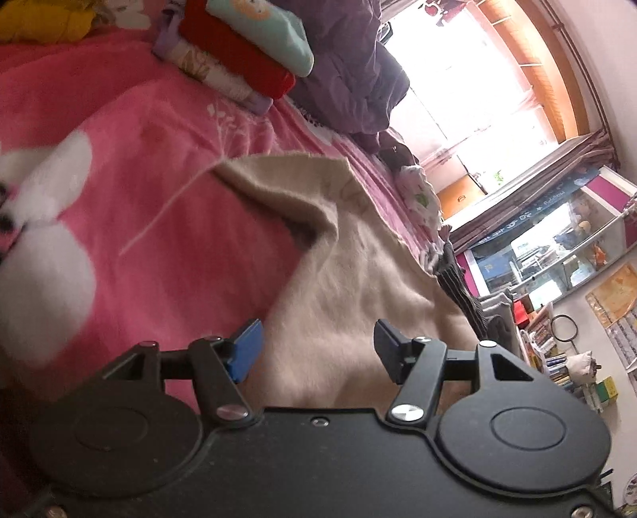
Q: Quick one: the pink blanket at (167, 238) or the purple quilt at (350, 79), which is farther out from the camera?
A: The purple quilt sits farther back.
Q: How much extra depth does the spot at (183, 120) have over the spot at (108, 92)?
A: 8 centimeters behind.
Q: Which is closer to where the photo was taken from, the spot at (424, 183) or the spot at (242, 188)?
A: The closer one is the spot at (242, 188).
Q: is the spot at (83, 232) more distant from the lens than the spot at (469, 65)
A: No
